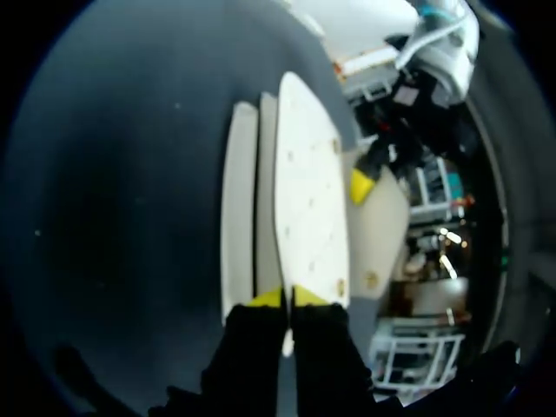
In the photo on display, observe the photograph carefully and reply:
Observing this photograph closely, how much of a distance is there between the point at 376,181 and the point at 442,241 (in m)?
3.99

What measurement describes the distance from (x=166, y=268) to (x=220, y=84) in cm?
16.5

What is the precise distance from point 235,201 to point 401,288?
4.42 metres

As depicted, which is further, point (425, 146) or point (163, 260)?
point (425, 146)

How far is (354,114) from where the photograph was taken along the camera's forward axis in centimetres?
310.8

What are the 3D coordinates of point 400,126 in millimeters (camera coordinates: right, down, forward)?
(121, -95, 152)

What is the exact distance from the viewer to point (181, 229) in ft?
0.34

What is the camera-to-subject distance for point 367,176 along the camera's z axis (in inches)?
7.62

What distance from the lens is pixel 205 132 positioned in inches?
4.91

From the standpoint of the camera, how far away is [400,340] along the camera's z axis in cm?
212.6

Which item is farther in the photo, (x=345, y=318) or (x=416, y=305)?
(x=416, y=305)

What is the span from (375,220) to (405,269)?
4.14 metres

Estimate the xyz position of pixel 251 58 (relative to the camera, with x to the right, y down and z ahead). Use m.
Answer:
(-0.046, -0.209, 0.177)

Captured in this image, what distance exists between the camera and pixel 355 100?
2.98 metres

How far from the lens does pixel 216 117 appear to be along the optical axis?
13.4cm

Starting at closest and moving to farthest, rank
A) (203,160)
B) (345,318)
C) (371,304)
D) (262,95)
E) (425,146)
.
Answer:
(345,318)
(203,160)
(425,146)
(262,95)
(371,304)

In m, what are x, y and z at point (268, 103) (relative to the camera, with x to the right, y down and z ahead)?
(-0.020, -0.130, 0.186)

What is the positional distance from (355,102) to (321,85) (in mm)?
3542

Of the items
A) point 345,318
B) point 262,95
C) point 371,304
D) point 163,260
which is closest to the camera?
point 345,318

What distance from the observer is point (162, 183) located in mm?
97

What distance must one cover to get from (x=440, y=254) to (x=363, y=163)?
4.08 meters

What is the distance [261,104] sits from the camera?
17.8cm

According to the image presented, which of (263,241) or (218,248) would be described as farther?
(263,241)
